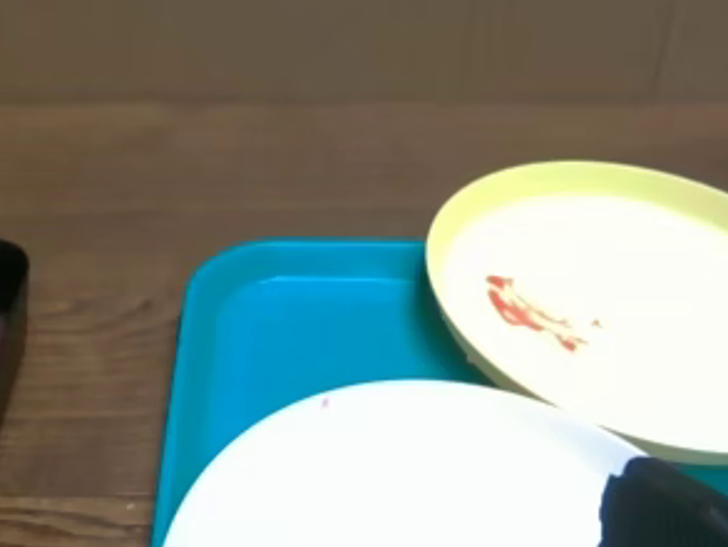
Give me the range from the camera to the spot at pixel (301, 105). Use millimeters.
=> It's 605 mm away.
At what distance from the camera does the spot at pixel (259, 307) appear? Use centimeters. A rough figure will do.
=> Estimated at 39 cm.
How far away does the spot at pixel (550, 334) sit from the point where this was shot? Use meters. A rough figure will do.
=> I'd estimate 0.38 m.
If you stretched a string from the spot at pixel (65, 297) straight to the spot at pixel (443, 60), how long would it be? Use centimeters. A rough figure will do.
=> Approximately 36 cm.
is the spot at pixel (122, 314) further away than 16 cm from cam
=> yes
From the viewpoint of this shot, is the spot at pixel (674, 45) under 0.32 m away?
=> no
